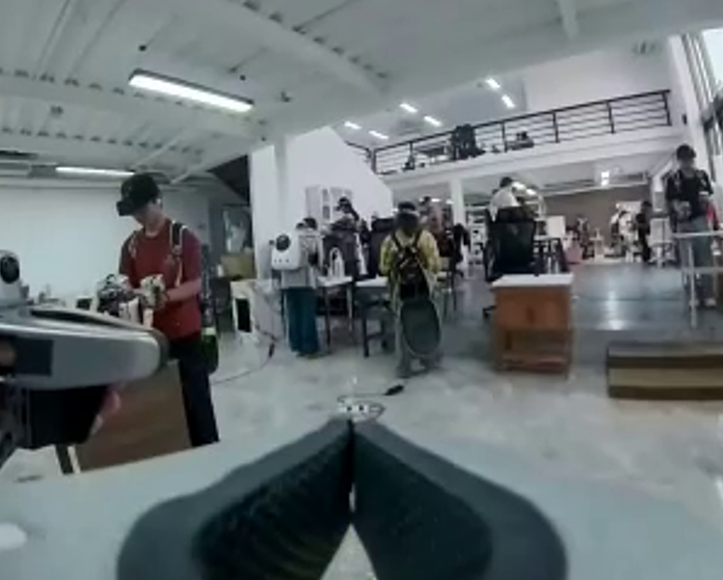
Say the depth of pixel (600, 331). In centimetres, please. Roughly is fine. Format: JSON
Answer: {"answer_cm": 281}
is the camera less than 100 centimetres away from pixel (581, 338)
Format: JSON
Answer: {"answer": false}
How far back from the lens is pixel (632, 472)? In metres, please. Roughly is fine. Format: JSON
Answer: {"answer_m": 1.51}
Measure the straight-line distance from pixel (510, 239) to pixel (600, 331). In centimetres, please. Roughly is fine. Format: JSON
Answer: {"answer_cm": 132}
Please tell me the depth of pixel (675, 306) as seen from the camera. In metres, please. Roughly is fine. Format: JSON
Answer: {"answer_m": 3.07}
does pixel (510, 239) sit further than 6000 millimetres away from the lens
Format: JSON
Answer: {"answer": false}
